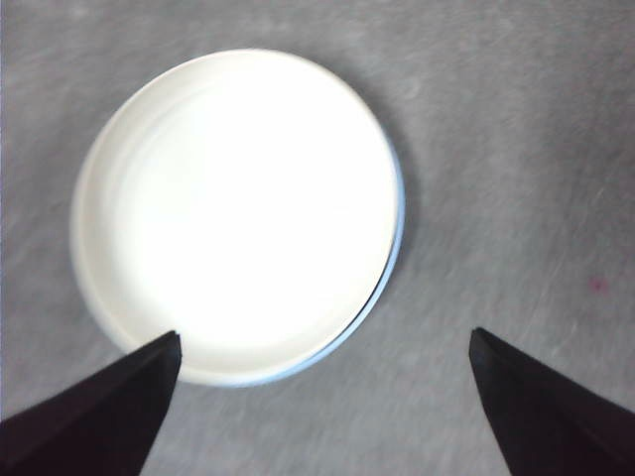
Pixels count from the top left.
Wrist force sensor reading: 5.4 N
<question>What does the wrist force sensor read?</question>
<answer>5.4 N</answer>
<question>Do you think the spot at pixel (123, 69) or the spot at (393, 260) is closer to the camera?</question>
<answer>The spot at (393, 260).</answer>
<question>Camera-to-spot at pixel (283, 205) range?</question>
<answer>305 mm.</answer>
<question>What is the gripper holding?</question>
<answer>The gripper isn't holding anything.</answer>
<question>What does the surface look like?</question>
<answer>Dark grey with light reflections</answer>
<question>I want to know how far the white plate at (239, 207) is from the camera.</question>
<answer>312 mm.</answer>
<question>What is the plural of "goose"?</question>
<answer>Geese</answer>
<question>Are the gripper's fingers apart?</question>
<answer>Yes, there is a gap between the two fingers.</answer>
<question>Range to the spot at pixel (381, 28)?</question>
<answer>325 mm.</answer>
